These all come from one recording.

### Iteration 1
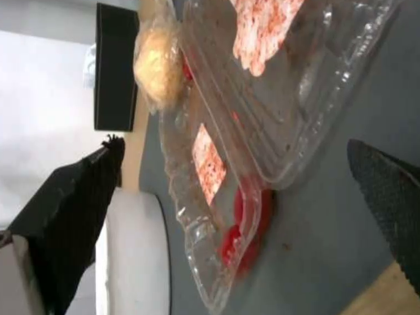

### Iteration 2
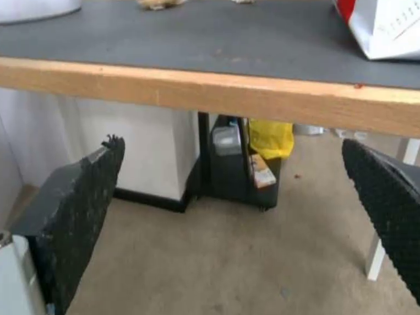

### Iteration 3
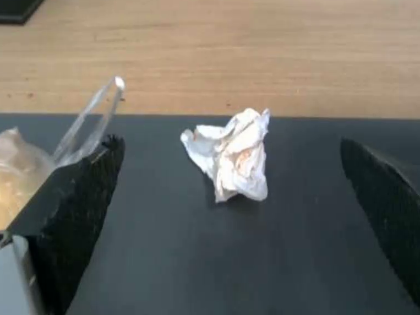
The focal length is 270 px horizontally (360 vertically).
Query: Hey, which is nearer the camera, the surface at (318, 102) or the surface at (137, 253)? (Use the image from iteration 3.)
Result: It's the surface at (137, 253).
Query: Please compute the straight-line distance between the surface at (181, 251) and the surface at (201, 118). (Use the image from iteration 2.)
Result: roughly 48.7 cm
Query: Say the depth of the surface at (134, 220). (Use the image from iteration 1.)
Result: Roughly 39.5 cm from the viewpoint.
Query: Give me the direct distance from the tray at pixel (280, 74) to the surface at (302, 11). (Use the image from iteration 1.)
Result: Roughly 3.2 cm in a straight line.
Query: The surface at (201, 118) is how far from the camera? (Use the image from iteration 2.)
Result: The depth is 132.8 cm.
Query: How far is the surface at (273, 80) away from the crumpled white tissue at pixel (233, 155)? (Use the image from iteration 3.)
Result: About 12.0 cm.
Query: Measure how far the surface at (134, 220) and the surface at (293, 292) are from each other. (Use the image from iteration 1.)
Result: Roughly 27.7 cm.
